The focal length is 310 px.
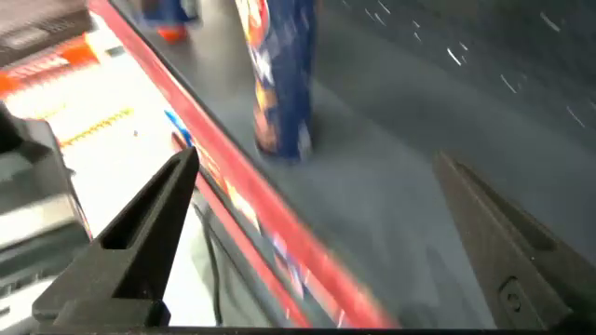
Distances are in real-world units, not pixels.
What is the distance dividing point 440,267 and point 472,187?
18.6 cm

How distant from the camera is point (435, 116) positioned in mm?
366

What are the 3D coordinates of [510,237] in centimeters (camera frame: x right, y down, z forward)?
(5.7, 1.9, 8.0)

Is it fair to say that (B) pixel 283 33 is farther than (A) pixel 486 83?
No

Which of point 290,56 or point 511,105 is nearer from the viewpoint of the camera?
point 290,56

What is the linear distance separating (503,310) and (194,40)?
0.52 metres

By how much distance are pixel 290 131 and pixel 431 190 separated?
0.15 m

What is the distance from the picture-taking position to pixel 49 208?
0.40m

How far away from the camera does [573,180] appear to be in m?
0.30

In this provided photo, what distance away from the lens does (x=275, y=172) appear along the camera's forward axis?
325 millimetres

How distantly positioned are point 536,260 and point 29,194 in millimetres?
550

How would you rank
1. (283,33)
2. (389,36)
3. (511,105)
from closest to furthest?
(283,33)
(511,105)
(389,36)

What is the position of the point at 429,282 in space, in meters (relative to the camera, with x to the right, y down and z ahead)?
(0.109, 0.094, 0.247)

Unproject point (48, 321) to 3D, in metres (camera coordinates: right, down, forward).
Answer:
(-0.051, 0.032, 0.063)

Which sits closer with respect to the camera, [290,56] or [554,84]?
[290,56]

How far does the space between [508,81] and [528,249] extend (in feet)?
1.22

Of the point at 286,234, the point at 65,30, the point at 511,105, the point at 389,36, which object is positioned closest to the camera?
the point at 286,234

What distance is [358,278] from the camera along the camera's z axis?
9.95 inches

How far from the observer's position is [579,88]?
12.68 inches

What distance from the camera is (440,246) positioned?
0.27m

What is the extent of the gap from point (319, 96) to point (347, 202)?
166mm

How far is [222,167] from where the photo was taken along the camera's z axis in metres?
0.35

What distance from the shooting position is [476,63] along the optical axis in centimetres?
38.1
